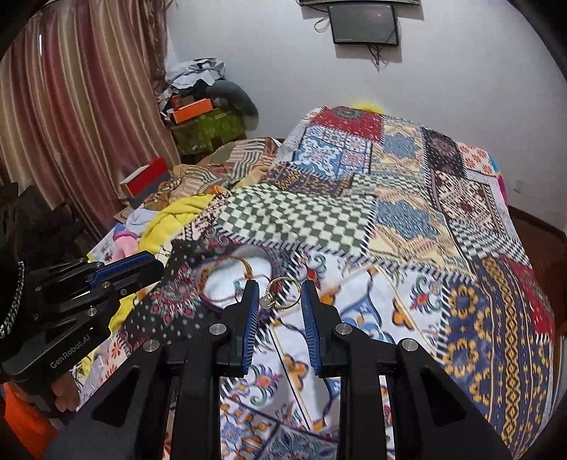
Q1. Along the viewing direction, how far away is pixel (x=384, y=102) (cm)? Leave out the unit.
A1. 108.1

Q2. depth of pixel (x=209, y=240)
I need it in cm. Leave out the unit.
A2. 32.6

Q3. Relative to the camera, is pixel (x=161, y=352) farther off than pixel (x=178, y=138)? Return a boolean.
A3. False

